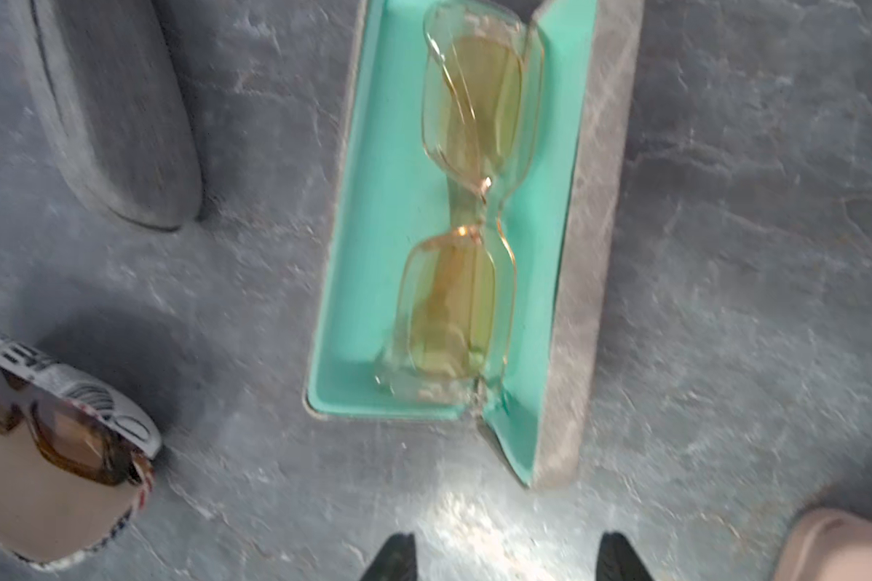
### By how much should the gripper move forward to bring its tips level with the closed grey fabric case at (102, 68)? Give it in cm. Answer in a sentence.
The approach-axis offset between the TCP and the closed grey fabric case at (102, 68) is 18.0 cm.

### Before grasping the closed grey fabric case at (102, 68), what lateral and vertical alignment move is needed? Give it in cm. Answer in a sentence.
The end effector points straight at the closed grey fabric case at (102, 68) after shifting 18.5 cm left and 7.2 cm up.

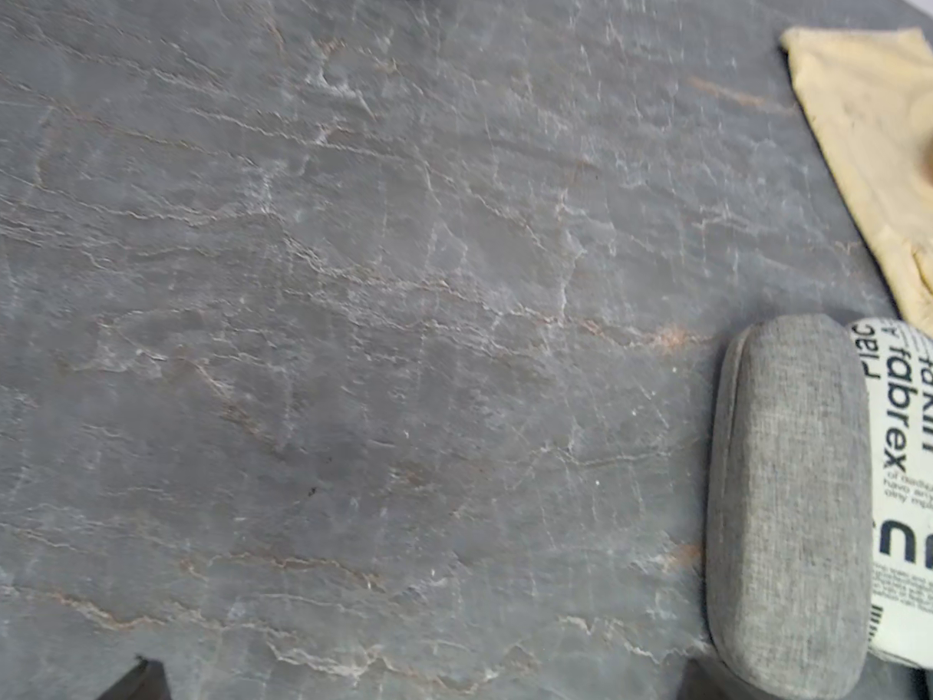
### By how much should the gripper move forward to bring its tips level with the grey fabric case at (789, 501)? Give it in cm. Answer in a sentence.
The approach-axis offset between the TCP and the grey fabric case at (789, 501) is 11.5 cm.

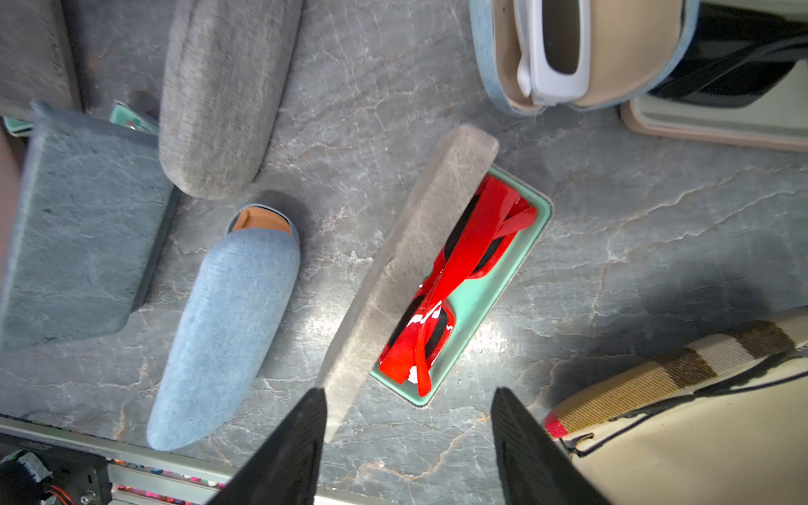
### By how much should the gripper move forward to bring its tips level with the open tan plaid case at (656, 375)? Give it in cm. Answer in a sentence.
The approach-axis offset between the TCP and the open tan plaid case is 4.0 cm.

